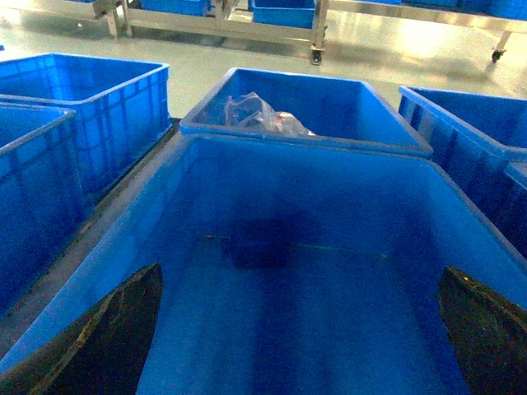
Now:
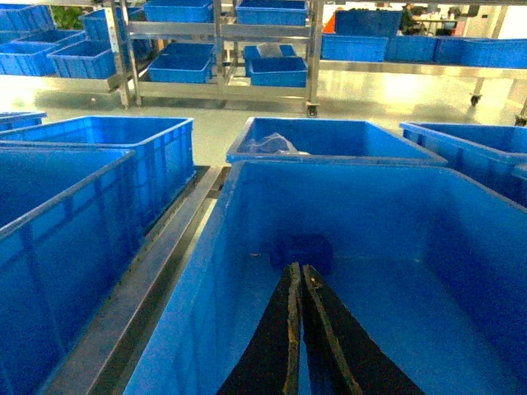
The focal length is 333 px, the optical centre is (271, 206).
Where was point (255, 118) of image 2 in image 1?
[238, 70]
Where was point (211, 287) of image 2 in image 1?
hidden
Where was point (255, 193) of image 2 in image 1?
[209, 172]
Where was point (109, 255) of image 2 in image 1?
[40, 233]
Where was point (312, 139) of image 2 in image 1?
[301, 98]
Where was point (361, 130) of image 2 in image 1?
[355, 93]
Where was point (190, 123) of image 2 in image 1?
[165, 70]
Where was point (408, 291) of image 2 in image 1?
[365, 293]
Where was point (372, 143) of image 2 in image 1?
[364, 111]
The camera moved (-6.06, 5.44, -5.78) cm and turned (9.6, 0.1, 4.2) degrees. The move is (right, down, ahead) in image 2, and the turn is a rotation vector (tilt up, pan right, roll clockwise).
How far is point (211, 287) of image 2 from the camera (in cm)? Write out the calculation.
In image 1: hidden, so can't triangulate
Depth by eye ≈ 24.4 cm
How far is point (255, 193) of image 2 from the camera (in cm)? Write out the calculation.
In image 1: (209, 172)
Lens distortion: small
Corrected for the turn = (209, 172) rotated by (-9.6, -0.1, -4.2) degrees = (208, 233)
Shift in x = 208 - 255 = -47 px
Pixels from centre = 208 - 271 = -63 px
Depth = (focal length · move right - pixels from centre · move ahead) / shift = (333 · (-6.06) - (-63) · (-5.78)) / (-47) = (-2017.98 - 364.14) / (-47) = -2382.12 / (-47) = 50.7 cm
